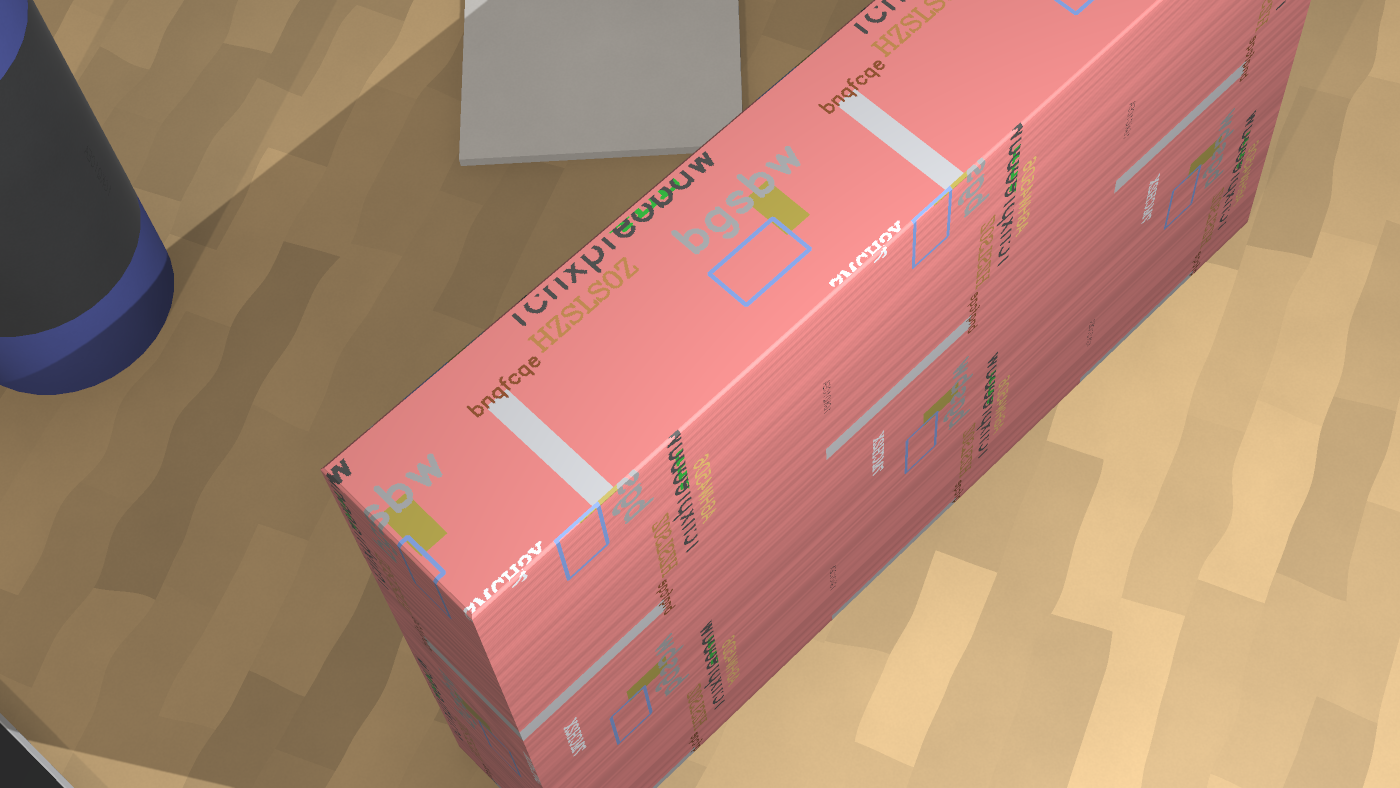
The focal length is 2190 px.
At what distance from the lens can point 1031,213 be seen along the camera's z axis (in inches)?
22.67

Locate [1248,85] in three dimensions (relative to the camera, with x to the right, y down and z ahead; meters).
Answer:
(0.161, -0.090, 0.642)

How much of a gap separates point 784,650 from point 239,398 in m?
0.21

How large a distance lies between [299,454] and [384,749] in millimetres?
108

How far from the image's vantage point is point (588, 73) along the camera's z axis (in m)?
0.78

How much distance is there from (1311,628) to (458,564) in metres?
0.31

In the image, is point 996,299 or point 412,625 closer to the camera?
point 412,625

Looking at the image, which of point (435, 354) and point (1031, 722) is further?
point (435, 354)

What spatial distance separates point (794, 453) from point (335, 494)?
12.1 centimetres

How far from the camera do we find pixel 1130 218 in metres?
0.64

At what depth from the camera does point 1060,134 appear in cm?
55.4

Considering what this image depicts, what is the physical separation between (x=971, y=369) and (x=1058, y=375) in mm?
77

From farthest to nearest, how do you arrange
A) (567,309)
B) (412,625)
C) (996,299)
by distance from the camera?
(996,299), (412,625), (567,309)

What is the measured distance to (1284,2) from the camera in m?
0.62

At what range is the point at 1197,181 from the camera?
66.7 centimetres

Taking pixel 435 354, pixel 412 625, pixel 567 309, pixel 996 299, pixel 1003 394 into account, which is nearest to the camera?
pixel 567 309

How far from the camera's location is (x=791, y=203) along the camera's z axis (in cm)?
52.4

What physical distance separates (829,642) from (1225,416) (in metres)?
0.15

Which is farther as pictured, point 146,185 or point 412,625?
point 146,185

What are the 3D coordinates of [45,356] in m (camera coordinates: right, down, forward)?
(-0.214, -0.012, 0.717)

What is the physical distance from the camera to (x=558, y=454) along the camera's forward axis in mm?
497

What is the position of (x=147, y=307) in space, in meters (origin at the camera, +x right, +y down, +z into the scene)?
(-0.185, -0.029, 0.735)

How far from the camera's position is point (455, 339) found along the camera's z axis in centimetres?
73.9
